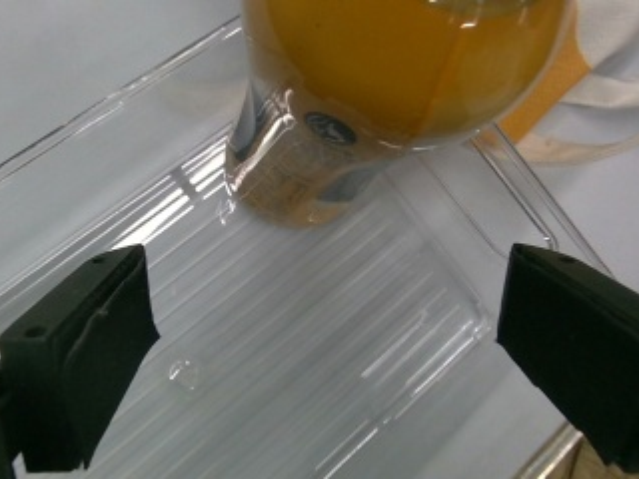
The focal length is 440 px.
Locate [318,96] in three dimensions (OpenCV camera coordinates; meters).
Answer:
(0.000, -0.024, 0.074)

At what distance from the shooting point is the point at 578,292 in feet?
0.260

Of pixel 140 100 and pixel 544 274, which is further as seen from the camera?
pixel 140 100

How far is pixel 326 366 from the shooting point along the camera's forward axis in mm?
195

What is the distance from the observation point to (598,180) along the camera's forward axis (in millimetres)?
242

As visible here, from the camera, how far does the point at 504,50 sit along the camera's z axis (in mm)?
67

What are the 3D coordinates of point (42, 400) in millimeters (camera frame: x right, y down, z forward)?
(-41, 24, 61)

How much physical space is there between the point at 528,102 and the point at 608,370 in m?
0.120

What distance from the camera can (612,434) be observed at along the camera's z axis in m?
0.074

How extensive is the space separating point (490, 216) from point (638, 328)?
16.1 cm

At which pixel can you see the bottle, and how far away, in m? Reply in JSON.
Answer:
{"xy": [378, 90], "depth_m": 0.069}

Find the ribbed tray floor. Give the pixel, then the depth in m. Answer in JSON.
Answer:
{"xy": [278, 330], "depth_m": 0.191}

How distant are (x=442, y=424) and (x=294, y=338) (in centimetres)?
8.2

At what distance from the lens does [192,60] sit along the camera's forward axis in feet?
0.638

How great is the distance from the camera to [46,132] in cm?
17.6

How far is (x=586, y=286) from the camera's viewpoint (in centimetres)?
8.0

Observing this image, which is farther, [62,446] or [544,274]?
[544,274]

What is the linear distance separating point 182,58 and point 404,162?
0.115 metres

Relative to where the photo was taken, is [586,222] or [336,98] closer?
[336,98]
